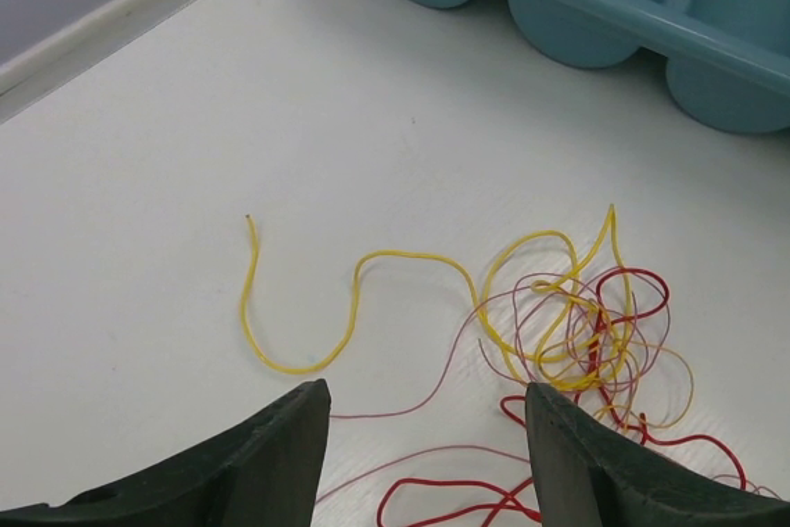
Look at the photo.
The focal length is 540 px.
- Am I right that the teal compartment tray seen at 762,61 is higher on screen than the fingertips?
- yes
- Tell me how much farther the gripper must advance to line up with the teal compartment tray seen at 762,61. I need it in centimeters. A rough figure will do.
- 24 centimeters
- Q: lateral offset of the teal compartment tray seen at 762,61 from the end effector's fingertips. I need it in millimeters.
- right 190 millimeters
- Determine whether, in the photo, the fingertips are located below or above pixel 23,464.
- above
